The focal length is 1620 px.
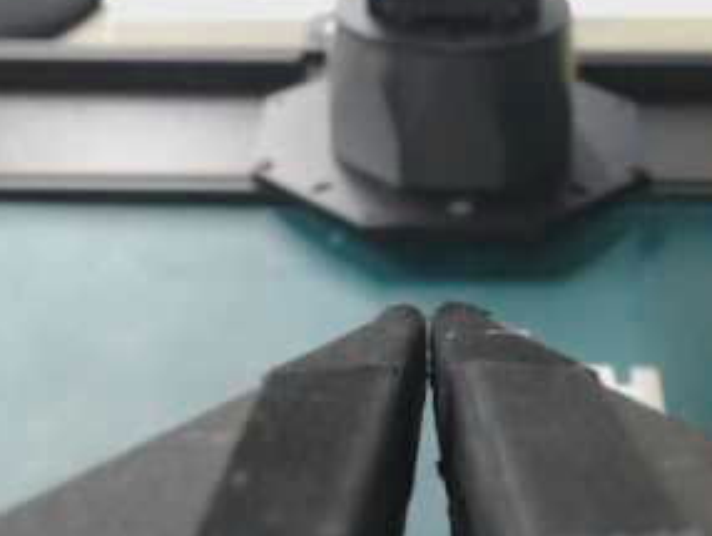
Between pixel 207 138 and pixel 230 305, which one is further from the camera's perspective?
pixel 207 138

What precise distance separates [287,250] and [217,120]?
16.8 centimetres

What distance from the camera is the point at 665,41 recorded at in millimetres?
1230

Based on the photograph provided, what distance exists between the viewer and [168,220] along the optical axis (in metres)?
0.84

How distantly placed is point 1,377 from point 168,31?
53.0 cm

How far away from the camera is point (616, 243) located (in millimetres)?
812

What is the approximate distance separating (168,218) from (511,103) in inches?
7.53

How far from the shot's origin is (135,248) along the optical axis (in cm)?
82.1

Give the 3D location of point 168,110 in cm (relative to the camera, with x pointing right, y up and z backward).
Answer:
(-11.1, 9.3, -96.8)

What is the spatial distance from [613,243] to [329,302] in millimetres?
152

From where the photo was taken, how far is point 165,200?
865 mm

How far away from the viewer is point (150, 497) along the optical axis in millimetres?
94

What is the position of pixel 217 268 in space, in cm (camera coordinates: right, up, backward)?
(-6.8, 0.0, -80.1)

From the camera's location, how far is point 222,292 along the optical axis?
77.8 cm

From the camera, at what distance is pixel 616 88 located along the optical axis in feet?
3.23

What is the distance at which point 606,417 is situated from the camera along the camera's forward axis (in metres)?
0.11

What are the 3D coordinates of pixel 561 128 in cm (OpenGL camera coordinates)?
(10.4, 7.1, -82.1)

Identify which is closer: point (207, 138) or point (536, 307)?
point (536, 307)

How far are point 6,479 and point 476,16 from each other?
0.30 metres

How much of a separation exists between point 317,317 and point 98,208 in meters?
0.17
